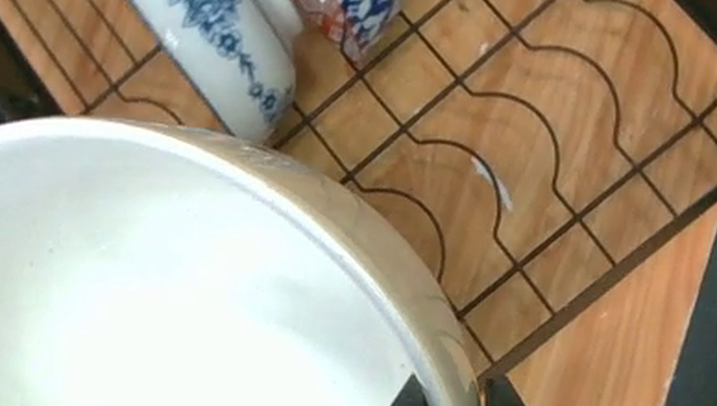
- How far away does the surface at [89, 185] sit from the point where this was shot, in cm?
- 14.8 centimetres.
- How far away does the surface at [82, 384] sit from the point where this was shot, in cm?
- 17.4 centimetres.
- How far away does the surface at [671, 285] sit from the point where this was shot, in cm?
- 36.2 centimetres.
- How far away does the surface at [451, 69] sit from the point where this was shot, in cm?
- 39.9 centimetres.
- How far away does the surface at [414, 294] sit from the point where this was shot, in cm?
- 12.1 centimetres.
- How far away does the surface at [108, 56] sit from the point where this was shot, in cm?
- 47.5 centimetres.
